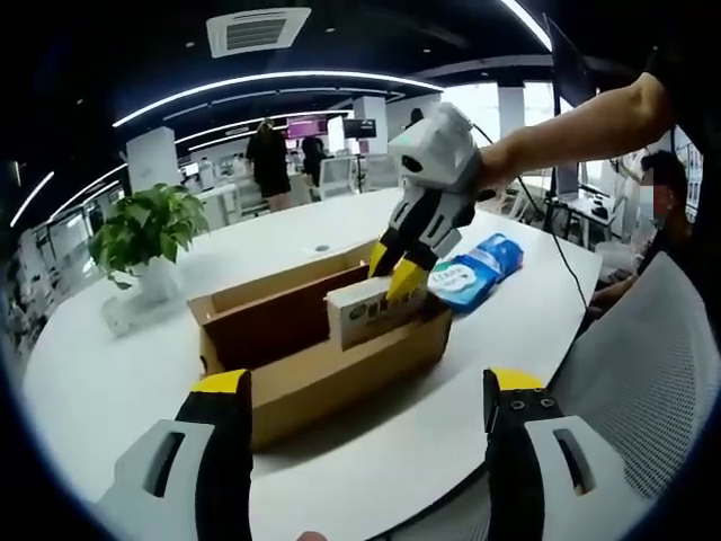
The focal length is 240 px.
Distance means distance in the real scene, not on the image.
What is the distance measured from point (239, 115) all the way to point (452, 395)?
6975 mm

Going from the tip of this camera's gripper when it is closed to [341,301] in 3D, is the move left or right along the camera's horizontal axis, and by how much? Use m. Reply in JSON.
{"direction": "left", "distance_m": 0.023}

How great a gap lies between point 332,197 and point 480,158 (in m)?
2.71

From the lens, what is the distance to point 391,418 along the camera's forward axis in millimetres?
233

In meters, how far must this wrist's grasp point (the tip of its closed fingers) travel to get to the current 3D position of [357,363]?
0.09

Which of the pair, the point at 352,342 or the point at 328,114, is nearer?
the point at 352,342

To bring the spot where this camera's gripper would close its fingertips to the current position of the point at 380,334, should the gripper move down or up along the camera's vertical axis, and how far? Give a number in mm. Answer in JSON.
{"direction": "down", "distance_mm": 22}

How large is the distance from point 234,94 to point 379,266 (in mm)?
5587

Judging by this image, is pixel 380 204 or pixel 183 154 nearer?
pixel 380 204

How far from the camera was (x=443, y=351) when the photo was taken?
0.986 feet

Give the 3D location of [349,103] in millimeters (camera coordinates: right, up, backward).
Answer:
(-594, 5115, -6090)

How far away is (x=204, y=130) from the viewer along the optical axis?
4.24 m

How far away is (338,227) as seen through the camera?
812 millimetres

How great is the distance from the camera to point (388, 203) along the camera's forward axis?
1051mm

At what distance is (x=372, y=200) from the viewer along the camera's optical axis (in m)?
1.14

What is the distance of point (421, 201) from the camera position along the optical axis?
0.26 m

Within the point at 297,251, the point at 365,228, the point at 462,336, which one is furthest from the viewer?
the point at 365,228

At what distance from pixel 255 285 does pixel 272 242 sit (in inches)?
13.50

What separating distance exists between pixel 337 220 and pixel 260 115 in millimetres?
6258

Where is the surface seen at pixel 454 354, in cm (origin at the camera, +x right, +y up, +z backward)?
(12.2, -12.2, -30.8)

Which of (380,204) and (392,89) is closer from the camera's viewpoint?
(380,204)

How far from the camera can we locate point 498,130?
13.115 feet

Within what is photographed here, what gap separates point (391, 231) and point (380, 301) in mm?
80

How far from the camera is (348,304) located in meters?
0.22

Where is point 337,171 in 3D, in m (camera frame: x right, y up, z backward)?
(-0.377, 1.150, -2.668)

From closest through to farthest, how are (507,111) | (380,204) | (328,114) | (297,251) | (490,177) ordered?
(490,177) < (297,251) < (380,204) < (507,111) < (328,114)

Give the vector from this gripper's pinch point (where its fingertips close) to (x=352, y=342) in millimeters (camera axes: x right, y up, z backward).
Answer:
(-15, -26, -115)
